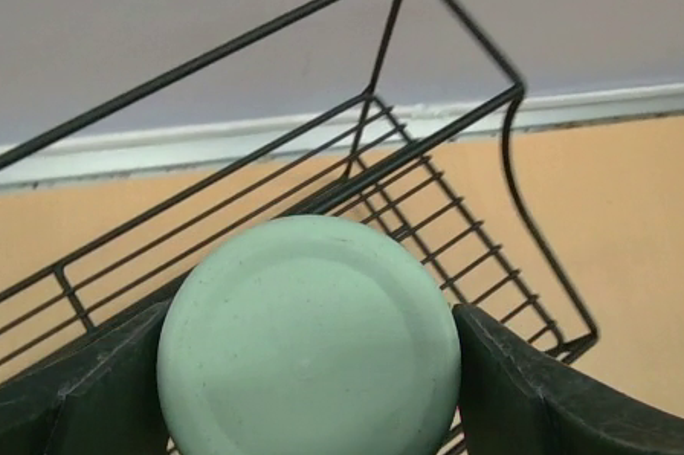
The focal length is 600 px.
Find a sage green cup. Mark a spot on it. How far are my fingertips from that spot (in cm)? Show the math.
Where the fingertips would meet: pixel (318, 314), depth ≈ 14.9 cm
Sage green cup: pixel (307, 367), depth ≈ 11.7 cm
Ahead = object depth - fingertip depth = 11.7 - 14.9 = -3.2 cm
Right of the fingertips ≈ -0.1 cm
Down from the fingertips ≈ 0.7 cm
Distance = √(ahead² + right² + down²) = √((-3.2)² + (-0.1)² + 0.7²) = 3.3 cm
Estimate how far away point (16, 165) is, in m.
0.483
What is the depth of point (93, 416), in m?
0.097
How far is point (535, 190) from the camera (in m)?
0.523
